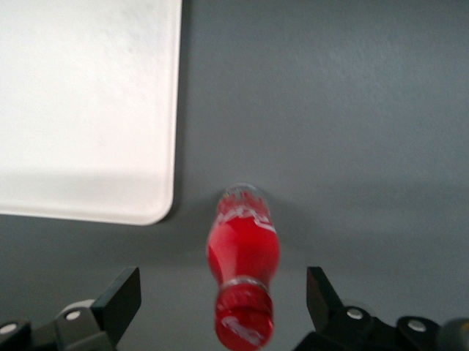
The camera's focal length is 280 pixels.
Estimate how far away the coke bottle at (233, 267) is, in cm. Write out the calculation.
Actual size ≈ 4.0 cm
Edges: (210, 267), (277, 267)
Size in pixels = 277 - 210 = 67 px
Depth = focal length * actual size / size in pixels = 280 * 4.0 / 67 = 16.7 cm
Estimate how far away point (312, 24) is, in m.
0.265
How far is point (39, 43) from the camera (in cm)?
26.6
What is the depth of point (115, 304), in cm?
11.3
